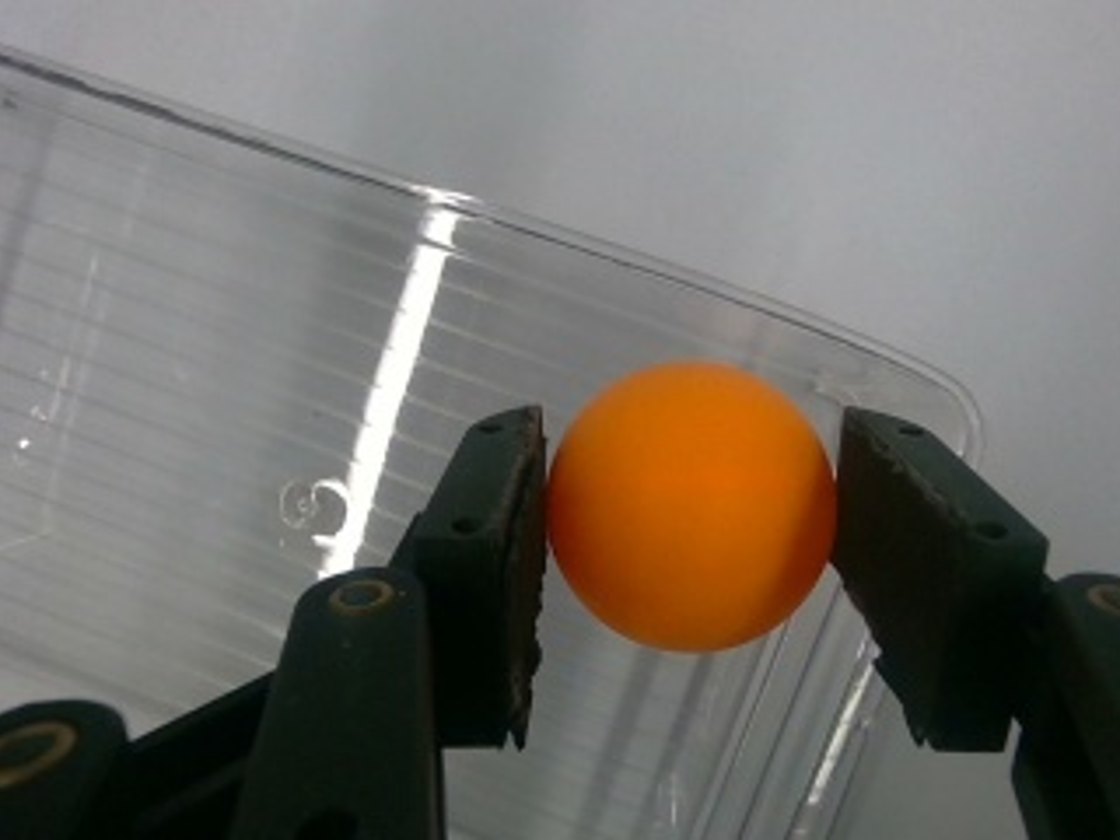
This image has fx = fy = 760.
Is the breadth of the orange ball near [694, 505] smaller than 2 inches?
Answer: Yes
